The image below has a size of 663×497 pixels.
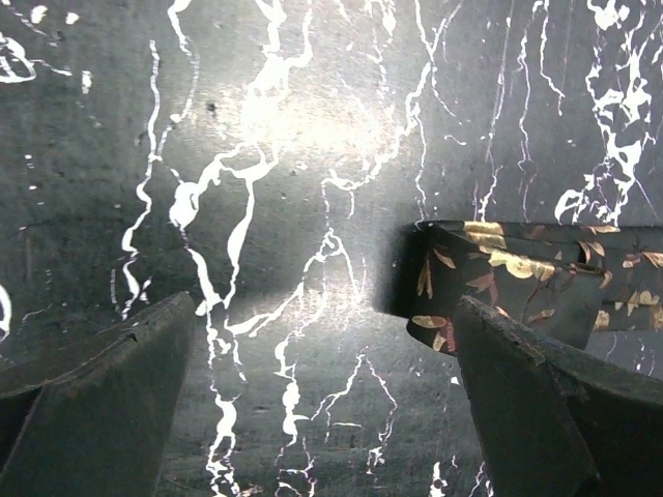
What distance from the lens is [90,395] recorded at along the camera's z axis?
0.08m

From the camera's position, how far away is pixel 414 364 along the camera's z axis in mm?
251

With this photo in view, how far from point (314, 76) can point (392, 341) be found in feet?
0.47

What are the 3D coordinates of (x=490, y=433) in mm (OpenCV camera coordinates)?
(41, 48, 114)

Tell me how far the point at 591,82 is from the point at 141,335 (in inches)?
10.76

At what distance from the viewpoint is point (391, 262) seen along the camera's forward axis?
23.7cm

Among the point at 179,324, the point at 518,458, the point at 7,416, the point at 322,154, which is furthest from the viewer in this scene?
the point at 322,154

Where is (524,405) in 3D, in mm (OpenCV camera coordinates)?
(41, 34, 95)

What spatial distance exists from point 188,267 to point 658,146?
29.1cm

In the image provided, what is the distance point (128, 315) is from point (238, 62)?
124 millimetres

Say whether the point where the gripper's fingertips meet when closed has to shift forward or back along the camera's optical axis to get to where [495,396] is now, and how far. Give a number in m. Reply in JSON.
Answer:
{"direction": "back", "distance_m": 0.038}

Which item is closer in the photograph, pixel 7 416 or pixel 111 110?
pixel 7 416

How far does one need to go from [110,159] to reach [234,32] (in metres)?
0.08

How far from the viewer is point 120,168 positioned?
19.2 cm

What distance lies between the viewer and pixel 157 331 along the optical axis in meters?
0.12

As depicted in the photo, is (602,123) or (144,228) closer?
(144,228)

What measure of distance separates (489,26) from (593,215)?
13.0 centimetres

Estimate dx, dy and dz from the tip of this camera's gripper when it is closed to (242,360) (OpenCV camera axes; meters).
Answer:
(-0.041, 0.037, 0.072)

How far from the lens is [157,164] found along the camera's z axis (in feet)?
0.64

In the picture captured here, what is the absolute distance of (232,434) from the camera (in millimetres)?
226

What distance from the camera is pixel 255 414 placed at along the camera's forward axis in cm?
22.8

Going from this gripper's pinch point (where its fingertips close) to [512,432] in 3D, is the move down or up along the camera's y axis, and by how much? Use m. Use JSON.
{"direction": "down", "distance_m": 0.023}

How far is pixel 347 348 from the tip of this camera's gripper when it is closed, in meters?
0.10

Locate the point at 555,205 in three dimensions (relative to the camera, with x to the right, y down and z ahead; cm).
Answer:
(13.2, -2.5, 26.3)

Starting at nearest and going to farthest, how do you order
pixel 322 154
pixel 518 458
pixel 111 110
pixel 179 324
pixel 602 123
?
pixel 518 458 → pixel 179 324 → pixel 111 110 → pixel 322 154 → pixel 602 123

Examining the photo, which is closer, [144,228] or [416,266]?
[144,228]

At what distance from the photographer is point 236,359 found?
22.1 cm
